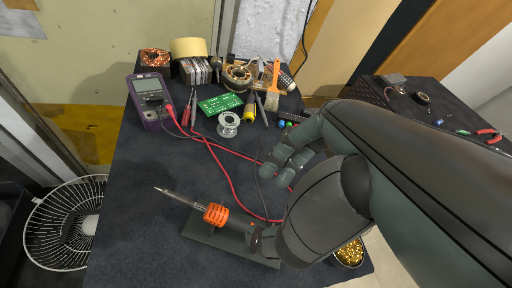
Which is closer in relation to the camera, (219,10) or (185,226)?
(185,226)

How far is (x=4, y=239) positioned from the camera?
67.9 centimetres

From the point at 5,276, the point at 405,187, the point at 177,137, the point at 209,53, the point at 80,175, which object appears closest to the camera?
the point at 405,187

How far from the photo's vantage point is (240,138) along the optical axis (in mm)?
418

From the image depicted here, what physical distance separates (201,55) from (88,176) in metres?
0.88

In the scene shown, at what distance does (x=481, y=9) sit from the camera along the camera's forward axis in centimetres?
72.2

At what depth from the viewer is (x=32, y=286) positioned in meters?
0.71

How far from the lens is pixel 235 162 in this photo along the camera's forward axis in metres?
0.38

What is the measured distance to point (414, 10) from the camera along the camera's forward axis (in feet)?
2.17

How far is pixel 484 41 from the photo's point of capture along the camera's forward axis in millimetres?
870

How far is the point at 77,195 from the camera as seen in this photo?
2.973 feet

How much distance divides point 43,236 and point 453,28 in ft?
5.69

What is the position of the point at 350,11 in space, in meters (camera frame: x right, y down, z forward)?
(0.283, -0.397, 0.607)

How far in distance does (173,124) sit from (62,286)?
0.85 meters

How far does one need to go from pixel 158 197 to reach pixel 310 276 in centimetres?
25.8

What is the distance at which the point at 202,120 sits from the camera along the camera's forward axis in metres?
0.42

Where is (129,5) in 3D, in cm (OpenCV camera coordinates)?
(-29.0, -31.7, 46.5)

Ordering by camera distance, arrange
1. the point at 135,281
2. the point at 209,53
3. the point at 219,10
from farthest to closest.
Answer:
the point at 209,53 > the point at 219,10 > the point at 135,281

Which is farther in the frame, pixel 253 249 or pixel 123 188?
pixel 123 188

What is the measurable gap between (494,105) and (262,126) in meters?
1.87

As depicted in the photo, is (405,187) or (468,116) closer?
(405,187)

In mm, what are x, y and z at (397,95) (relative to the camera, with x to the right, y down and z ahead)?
(471, -161, 675)

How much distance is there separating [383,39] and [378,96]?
225mm
